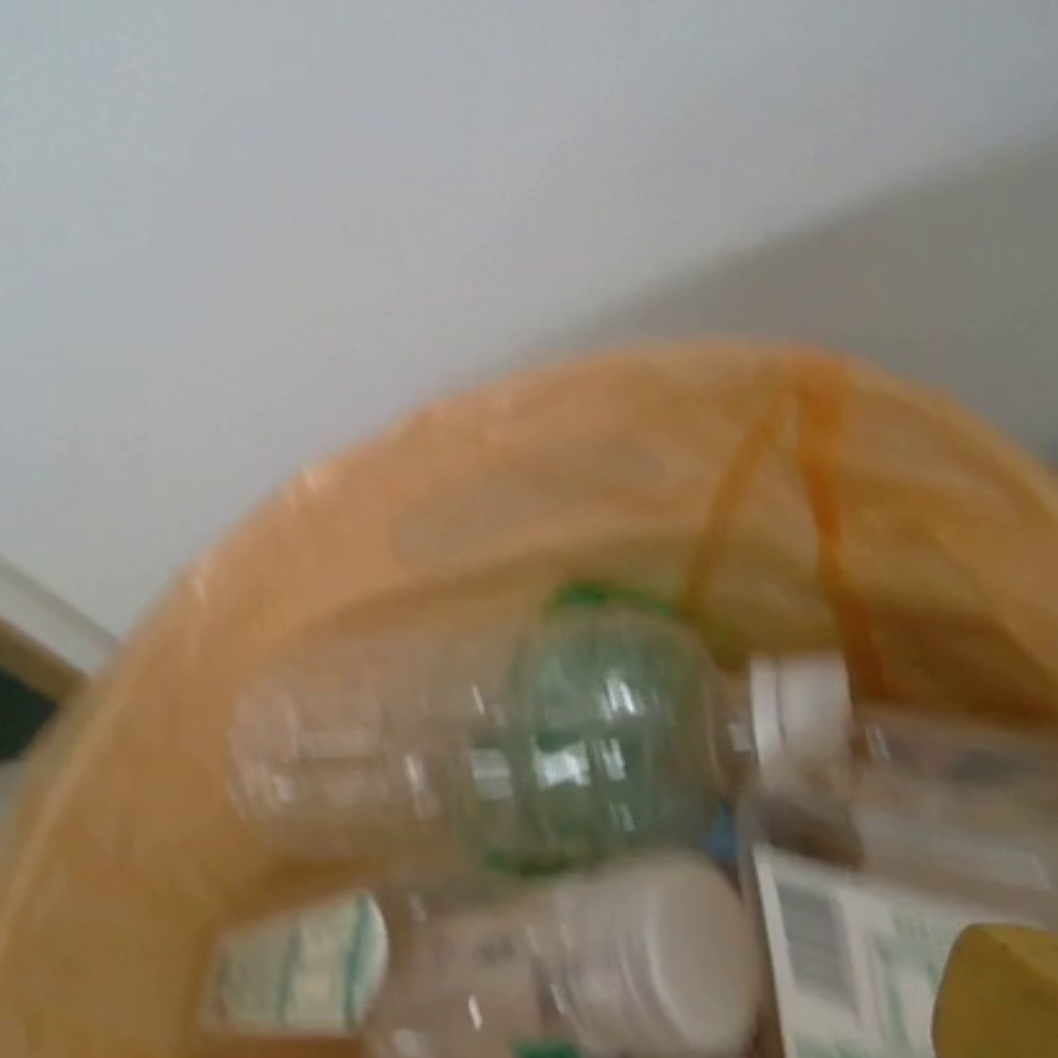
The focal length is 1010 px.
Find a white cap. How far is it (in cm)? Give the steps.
Position in the image: (659, 933)
Edge pixels: (567, 964), (753, 951)
Size in the image = sqrt((753 - 567)**2 + (964 - 951)**2) = 186 px
True size ~ 3.9 cm
Distance from the camera = focal length * true size / size in the image = 1010 * 3.9 / 186 = 21.2 cm
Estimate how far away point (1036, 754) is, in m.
0.178
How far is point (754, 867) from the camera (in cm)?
20.2
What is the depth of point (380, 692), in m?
0.259
